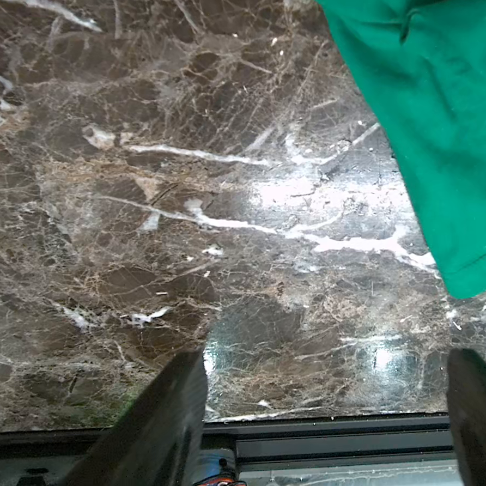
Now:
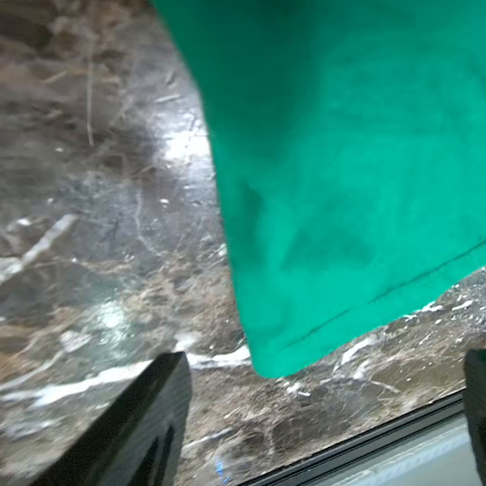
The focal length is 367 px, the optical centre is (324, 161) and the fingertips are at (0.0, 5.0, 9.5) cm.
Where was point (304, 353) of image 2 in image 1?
[479, 276]
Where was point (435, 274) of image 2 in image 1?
out of view
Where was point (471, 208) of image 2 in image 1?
out of view
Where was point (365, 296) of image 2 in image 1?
out of view
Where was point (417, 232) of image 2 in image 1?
out of view
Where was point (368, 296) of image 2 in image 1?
out of view
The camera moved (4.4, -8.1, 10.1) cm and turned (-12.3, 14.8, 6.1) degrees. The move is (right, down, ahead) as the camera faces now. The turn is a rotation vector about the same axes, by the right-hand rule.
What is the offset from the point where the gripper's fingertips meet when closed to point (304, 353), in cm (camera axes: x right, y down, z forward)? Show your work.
Match in image 1: (479, 276)
Lens distortion: small
Corrected for the turn = (479, 276) rotated by (12.3, -14.8, -6.1) degrees = (379, 178)
Parallax in y = 178 - 353 = -175 px
Pixels from centre = 178 - 161 = 17 px
Depth = (focal length × move down - pixels from centre × move ahead) / parallax = (367 × (-8.1) - 17 × 10.1) / (-175) = (-2972.7 - 171.7) / (-175) = -3144.4 / (-175) = 18.0 cm
Right of the camera ≈ -0.9 cm
Down from the camera ≈ 8.8 cm
From the fingertips = (right, down, depth) - fingertips = (-0.9, 8.8, 18.0) - (0.0, 5.0, 9.5) = (-0.9, 3.8, 8.5) cm
Is that point where the fingertips would close? no
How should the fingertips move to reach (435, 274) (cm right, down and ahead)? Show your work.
Match in image 1: out of view, so can't triangulate
Estimated depth ≈ 17.7 cm
Right of the camera ≈ 5.4 cm
Down from the camera ≈ 5.1 cm
From the fingertips = (right, down, depth) - fingertips = (5.4, 5.1, 17.7) - (0.0, 5.0, 9.5) = (5.4, 0.1, 8.2) cm
Is that point where the fingertips would close? no
